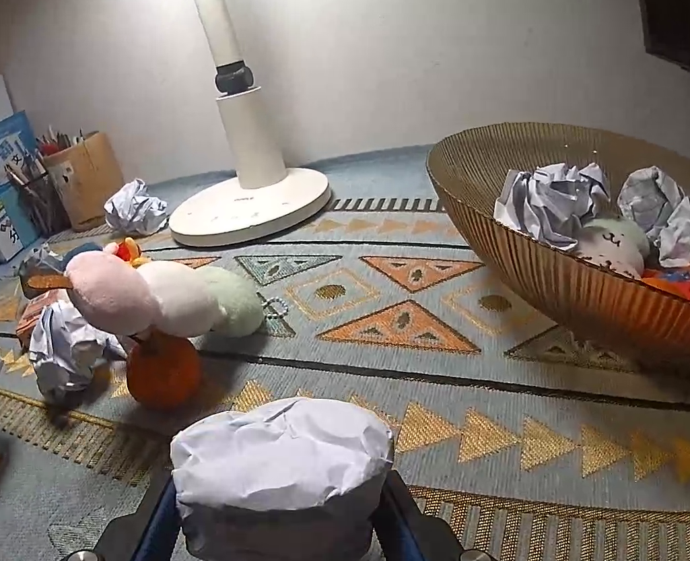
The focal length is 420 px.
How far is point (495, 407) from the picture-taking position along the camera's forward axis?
0.169 metres

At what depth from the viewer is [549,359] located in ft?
0.622

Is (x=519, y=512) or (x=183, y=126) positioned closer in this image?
(x=519, y=512)

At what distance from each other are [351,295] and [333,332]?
0.117 ft

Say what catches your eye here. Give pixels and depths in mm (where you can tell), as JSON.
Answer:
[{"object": "small orange pumpkin", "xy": [161, 371], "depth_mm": 177}, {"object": "gold wire basket", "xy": [572, 293]}]

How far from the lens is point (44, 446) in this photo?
173 millimetres

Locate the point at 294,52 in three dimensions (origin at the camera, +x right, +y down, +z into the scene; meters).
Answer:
(-0.041, -0.246, 0.394)

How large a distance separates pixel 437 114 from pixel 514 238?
0.959 ft

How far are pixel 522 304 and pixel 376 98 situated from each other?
0.900 feet

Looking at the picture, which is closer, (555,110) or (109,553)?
(109,553)

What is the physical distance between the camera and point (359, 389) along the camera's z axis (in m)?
0.187

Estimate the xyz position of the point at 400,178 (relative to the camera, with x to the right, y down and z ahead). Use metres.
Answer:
(0.058, -0.105, 0.417)

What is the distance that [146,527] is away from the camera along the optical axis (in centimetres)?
7.0

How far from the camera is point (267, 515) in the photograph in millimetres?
81

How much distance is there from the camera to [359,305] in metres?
0.244

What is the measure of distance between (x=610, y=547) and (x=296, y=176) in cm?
39.7

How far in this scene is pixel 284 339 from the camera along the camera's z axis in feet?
0.740

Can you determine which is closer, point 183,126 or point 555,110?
point 555,110
